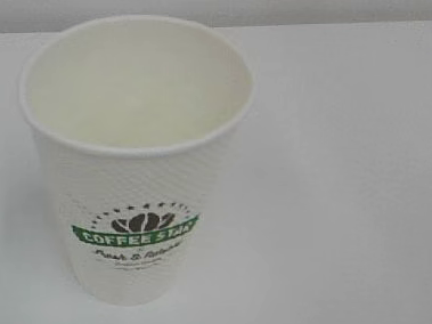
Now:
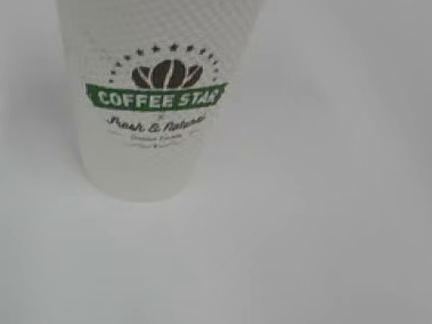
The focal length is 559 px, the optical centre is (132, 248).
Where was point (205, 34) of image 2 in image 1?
[174, 194]
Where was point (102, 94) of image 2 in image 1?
[86, 234]
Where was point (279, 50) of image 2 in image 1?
[256, 132]
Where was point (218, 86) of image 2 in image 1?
[191, 219]
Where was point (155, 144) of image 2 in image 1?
[138, 267]
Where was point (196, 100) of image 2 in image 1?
[172, 234]
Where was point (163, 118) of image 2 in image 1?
[143, 249]
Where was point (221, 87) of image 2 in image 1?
[194, 218]
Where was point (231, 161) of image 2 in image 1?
[212, 257]
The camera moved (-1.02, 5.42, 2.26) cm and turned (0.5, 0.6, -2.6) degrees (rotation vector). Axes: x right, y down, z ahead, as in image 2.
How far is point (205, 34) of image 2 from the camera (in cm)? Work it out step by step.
Same point in image 1: (174, 194)
Lens distortion: small
Without the rotation = (174, 194) rotated by (-0.5, -0.6, 2.6) degrees = (170, 201)
Disparity in y = 201 − 34 = 167 px
Pixels from centre = 201 − 248 = -47 px
Depth = (focal length × move down − pixels from centre × move ahead) ÷ disparity = (559 × 5.42 − (-47) × 2.26) ÷ 167 = (3029.78 − (-106.22)) ÷ 167 = 3136 ÷ 167 = 18.8 cm
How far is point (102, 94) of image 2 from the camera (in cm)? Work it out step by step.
Same point in image 1: (86, 234)
Lens distortion: small
Without the rotation = (86, 234) rotated by (-0.5, -0.6, 2.6) degrees = (81, 237)
Disparity in y = 237 − 94 = 143 px
Pixels from centre = 237 − 248 = -11 px
Depth = (focal length × move down − pixels from centre × move ahead) ÷ disparity = (559 × 5.42 − (-11) × 2.26) ÷ 143 = (3029.78 − (-24.86)) ÷ 143 = 3054.64 ÷ 143 = 21.4 cm
